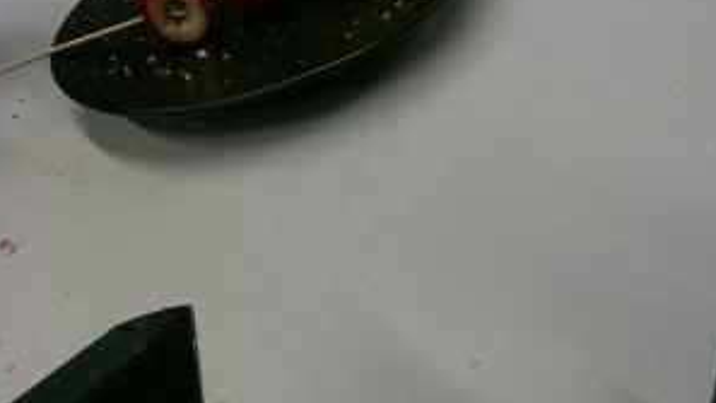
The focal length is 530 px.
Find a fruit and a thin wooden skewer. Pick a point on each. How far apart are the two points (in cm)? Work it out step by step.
Fruit: at (165, 10), depth: about 23.2 cm
Thin wooden skewer: at (128, 25), depth: about 24.8 cm
Gap in the image plane: about 2.5 cm
Depth gap = 24.8 - 23.2 = 1.6 cm
Total distance = sqrt(gap in the image plane^2 + depth gap^2) = sqrt(2.5^2 + 1.6^2) = 3.0 cm
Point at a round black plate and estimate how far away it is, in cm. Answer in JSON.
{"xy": [131, 73], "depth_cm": 23.3}
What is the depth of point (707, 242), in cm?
13.8
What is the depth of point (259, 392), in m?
0.138
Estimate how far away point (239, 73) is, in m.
0.211
